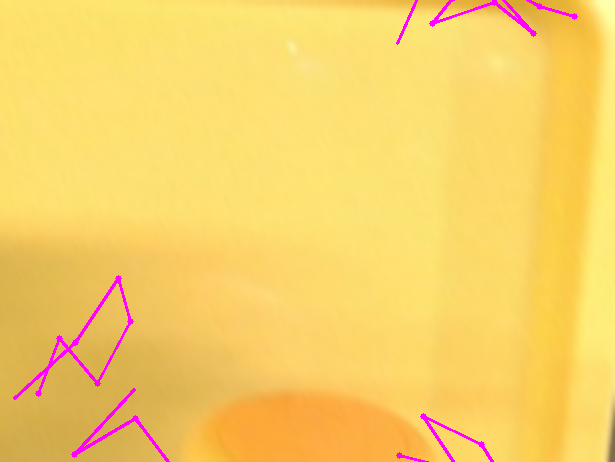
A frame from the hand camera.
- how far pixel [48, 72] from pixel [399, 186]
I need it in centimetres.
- approximately 11.6 cm
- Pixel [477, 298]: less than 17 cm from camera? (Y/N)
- N
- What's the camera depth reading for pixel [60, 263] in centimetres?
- approximately 30.4 cm
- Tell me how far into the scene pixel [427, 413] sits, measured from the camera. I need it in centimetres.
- approximately 31.5 cm
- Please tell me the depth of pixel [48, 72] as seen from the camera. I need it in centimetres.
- approximately 29.2 cm
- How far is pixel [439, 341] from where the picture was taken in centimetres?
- approximately 30.9 cm
